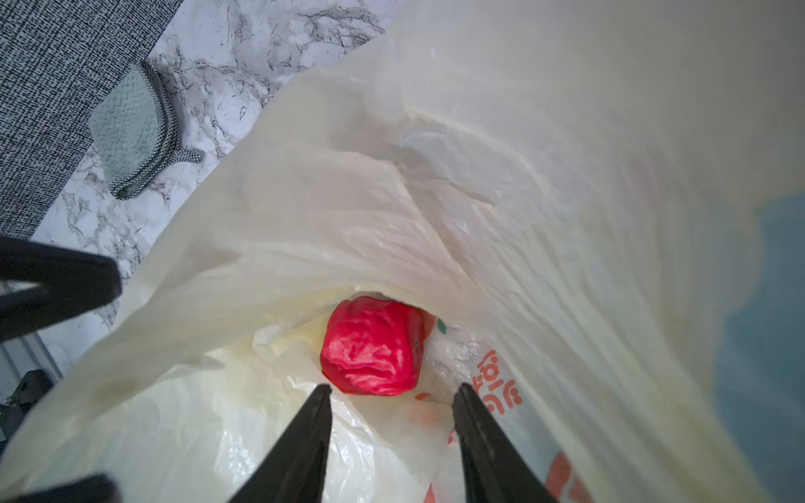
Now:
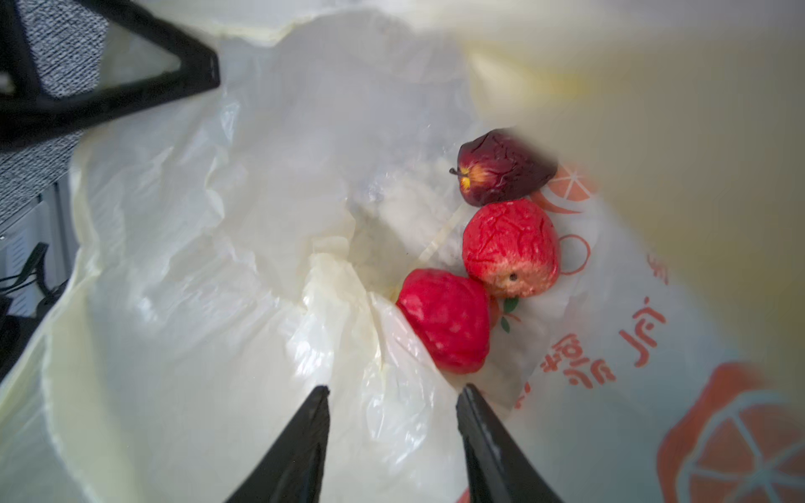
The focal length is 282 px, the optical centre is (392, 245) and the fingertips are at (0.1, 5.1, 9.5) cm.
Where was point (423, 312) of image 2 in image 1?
[349, 356]
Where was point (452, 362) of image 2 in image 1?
[383, 394]
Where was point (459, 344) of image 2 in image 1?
[386, 379]
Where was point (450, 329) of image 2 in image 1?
[377, 366]
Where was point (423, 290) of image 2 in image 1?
[346, 333]
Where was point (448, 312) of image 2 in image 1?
[373, 351]
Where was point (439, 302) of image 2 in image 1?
[362, 343]
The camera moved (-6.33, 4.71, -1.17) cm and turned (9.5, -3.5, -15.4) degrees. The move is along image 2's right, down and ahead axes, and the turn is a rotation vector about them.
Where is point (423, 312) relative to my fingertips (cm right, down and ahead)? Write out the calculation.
In image 1: (349, 356)
Lens distortion: small
With the camera's turn undone = (349, 356) rotated by (-9.5, 3.5, 15.4) degrees = (327, 397)
Parallax in x = 327 - 423 = -96 px
Pixels from centre = 327 - 392 = -65 px
Depth = (focal length · move right - pixels from centre · move ahead) / parallax = (282 · (-6.33) - (-65) · (-1.17)) / (-96) = (-1785.06 - 76.05) / (-96) = -1861.11 / (-96) = 19.4 cm
Right of the camera ≈ 2.1 cm
Down from the camera ≈ 4.3 cm
Offset = (right, down, depth) - fingertips = (2.1, 4.3, 19.4) - (0.1, 5.1, 9.5) = (2.0, -0.8, 9.9) cm
Between the fingers? no
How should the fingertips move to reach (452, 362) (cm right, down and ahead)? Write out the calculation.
In image 1: (383, 394)
Lens distortion: small
With the camera's turn undone = (383, 394) rotated by (-9.5, 3.5, 15.4) degrees = (350, 452)
Parallax in x = 350 - 452 = -102 px
Pixels from centre = 350 - 392 = -42 px
Depth = (focal length · move right - pixels from centre · move ahead) / parallax = (282 · (-6.33) - (-42) · (-1.17)) / (-102) = (-1785.06 - 49.14) / (-102) = -1834.2 / (-102) = 18.0 cm
Right of the camera ≈ 3.8 cm
Down from the camera ≈ 7.0 cm
Offset = (right, down, depth) - fingertips = (3.8, 7.0, 18.0) - (0.1, 5.1, 9.5) = (3.7, 1.9, 8.5) cm
Between the fingers? no
